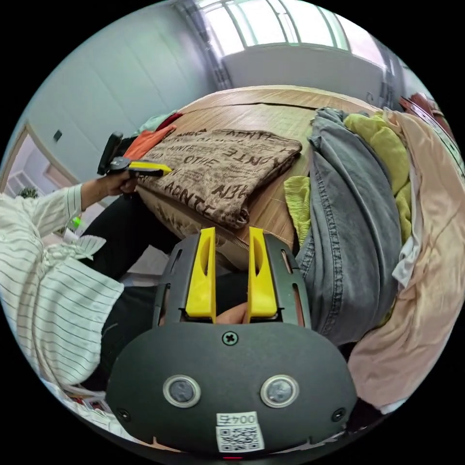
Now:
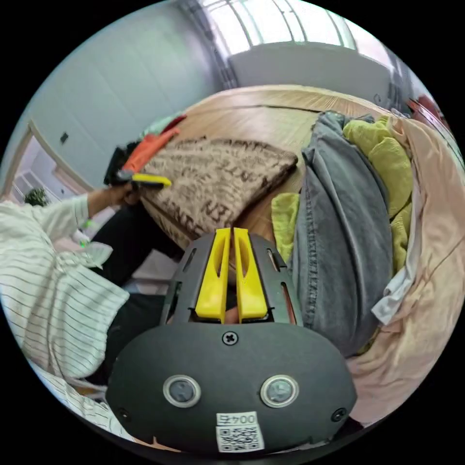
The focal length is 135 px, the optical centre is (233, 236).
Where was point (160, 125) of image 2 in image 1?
[155, 123]
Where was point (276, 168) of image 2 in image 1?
[285, 152]
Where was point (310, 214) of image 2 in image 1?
[324, 192]
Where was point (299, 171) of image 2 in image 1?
[304, 158]
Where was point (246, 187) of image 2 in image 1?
[258, 168]
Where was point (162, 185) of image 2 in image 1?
[162, 173]
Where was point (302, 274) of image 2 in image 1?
[325, 245]
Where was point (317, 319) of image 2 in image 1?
[345, 287]
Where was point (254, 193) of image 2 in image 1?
[268, 172]
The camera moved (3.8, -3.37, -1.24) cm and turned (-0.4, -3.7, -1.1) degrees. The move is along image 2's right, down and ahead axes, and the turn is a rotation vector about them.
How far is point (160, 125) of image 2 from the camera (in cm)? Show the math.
In image 1: (155, 123)
Lens distortion: too large to triangulate
Depth by eye ≈ 73.0 cm
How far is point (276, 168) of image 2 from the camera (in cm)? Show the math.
In image 1: (285, 152)
Lens distortion: too large to triangulate
Depth by eye ≈ 24.3 cm
